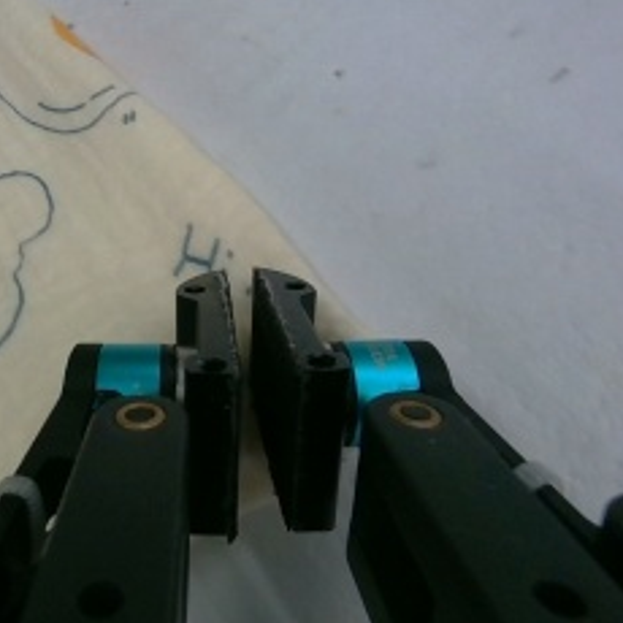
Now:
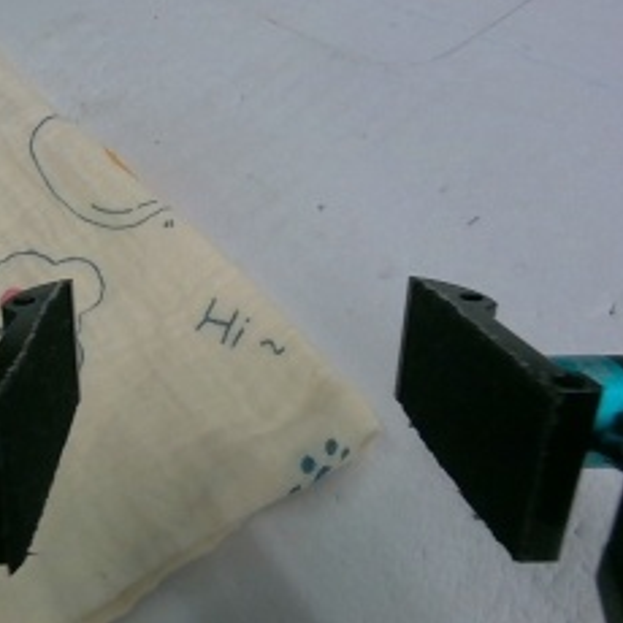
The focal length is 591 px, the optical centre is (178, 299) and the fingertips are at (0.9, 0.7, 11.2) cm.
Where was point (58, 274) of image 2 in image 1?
out of view
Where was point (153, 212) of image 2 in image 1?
[109, 104]
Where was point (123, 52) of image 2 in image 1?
out of view
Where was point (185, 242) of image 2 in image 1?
[150, 142]
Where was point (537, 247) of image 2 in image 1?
out of view
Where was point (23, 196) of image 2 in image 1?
out of view
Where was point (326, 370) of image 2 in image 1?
[334, 309]
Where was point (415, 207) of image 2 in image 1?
[473, 62]
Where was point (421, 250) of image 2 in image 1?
[480, 124]
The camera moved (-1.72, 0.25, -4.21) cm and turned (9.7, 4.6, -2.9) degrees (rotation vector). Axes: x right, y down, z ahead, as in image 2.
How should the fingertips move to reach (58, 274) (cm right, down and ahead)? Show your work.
Match in image 1: out of view, so can't triangulate
Depth by eye: about 17.7 cm
Right of the camera = (x - centre x) * depth / focal length = (58 - 178) * 17.7 / 591 = -3.6 cm
Down from the camera = (y - centre y) * depth / focal length = (274 - 299) * 17.7 / 591 = -0.7 cm
From the fingertips = (right, down, depth) - fingertips = (-3.6, -0.7, 17.7) - (0.9, 0.7, 11.2) = (-4.5, -1.4, 6.5) cm
Between the fingers? no
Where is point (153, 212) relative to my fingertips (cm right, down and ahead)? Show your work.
Match in image 1: (109, 104)
Lens distortion: small
Corrected for the turn = (109, 104) rotated by (-9.7, -4.6, 2.9) degrees = (71, 204)
Disparity in x = 71 - 153 = -82 px
Pixels from centre = 71 - 178 = -107 px
Depth = (focal length * move right - pixels from centre * move ahead) / disparity = (591 * (-1.72) - (-107) * (-4.21)) / (-82) = (-1016.52 - 450.47) / (-82) = -1466.99 / (-82) = 17.9 cm
Right of the camera = (x - centre x) * depth / focal length = (153 - 178) * 17.9 / 591 = -0.8 cm
Down from the camera = (y - centre y) * depth / focal length = (212 - 299) * 17.9 / 591 = -2.6 cm
From the fingertips = (right, down, depth) - fingertips = (-0.8, -2.6, 17.9) - (0.9, 0.7, 11.2) = (-1.7, -3.3, 6.7) cm
Between the fingers? no
